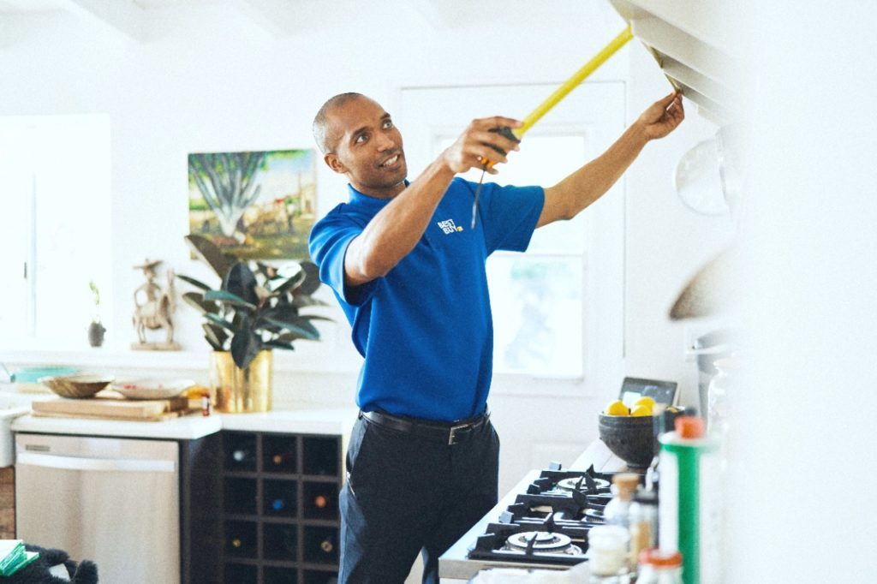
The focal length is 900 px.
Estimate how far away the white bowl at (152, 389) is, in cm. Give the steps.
Opposite edges: (110, 386), (192, 386)
Actual size ≈ 33.1 cm
Apparent size = 192 - 110 = 82 px
Depth = focal length × actual size / apparent size = 900 × 33.1 / 82 = 363.3 cm
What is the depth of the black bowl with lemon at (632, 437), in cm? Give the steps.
Opposite edges: (641, 397), (641, 470)
Actual size ≈ 16.9 cm
Apparent size = 470 - 397 = 73 px
Depth = focal length × actual size / apparent size = 900 × 16.9 / 73 = 208.4 cm
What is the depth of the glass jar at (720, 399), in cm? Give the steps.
Opposite edges: (721, 357), (717, 429)
Actual size ≈ 10.9 cm
Apparent size = √((721 - 717)² + (429 - 357)²) = 72 px
Depth = focal length × actual size / apparent size = 900 × 10.9 / 72 = 136.2 cm
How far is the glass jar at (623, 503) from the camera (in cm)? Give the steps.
Opposite edges: (627, 472), (614, 525)
Actual size ≈ 6.1 cm
Apparent size = √((627 - 614)² + (525 - 472)²) = 55 px
Depth = focal length × actual size / apparent size = 900 × 6.1 / 55 = 99.8 cm
